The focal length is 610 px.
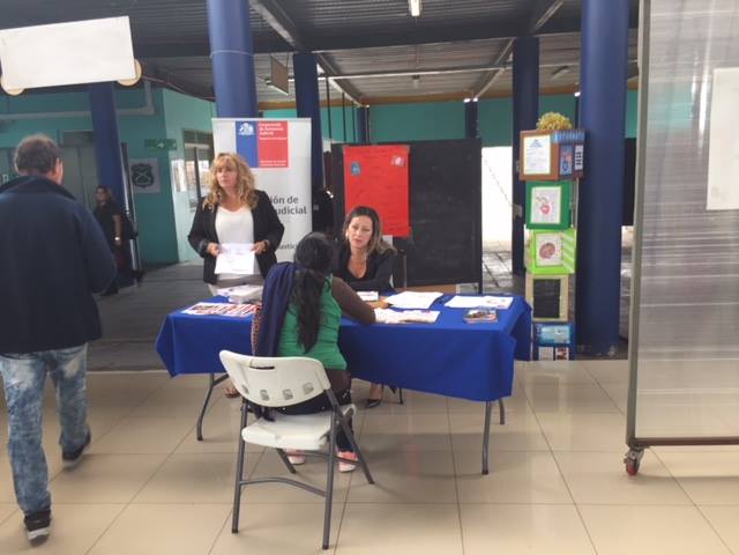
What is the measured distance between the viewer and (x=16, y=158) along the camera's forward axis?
7.89ft

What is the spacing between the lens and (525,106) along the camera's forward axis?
808 centimetres

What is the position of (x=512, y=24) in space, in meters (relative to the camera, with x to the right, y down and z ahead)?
(1.72, -3.05, 7.35)

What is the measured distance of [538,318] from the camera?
4.28m

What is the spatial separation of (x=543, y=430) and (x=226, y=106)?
9.53ft

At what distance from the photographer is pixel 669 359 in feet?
8.45

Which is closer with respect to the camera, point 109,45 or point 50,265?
point 50,265

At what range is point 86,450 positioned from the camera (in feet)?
10.4

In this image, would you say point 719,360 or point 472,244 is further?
point 472,244

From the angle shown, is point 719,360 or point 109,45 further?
point 109,45

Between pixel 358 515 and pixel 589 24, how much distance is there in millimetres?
3455

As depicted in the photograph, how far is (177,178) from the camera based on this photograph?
379 inches

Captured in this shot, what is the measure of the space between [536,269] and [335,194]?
1775 mm

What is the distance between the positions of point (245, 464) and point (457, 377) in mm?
1163

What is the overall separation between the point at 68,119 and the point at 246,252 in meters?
7.16

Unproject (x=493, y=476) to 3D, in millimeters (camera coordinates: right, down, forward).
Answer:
(563, 903, 2756)

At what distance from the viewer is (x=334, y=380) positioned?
2539 millimetres

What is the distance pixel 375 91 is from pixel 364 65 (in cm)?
371

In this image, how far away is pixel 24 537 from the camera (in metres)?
2.42

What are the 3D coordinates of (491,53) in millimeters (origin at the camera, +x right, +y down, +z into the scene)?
(1971, -3616, 9836)

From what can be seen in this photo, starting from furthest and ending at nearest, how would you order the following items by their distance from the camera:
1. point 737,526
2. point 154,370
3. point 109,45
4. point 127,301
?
point 127,301, point 154,370, point 109,45, point 737,526

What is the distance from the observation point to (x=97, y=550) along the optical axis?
91.5 inches

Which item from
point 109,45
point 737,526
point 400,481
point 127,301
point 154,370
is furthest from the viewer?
point 127,301
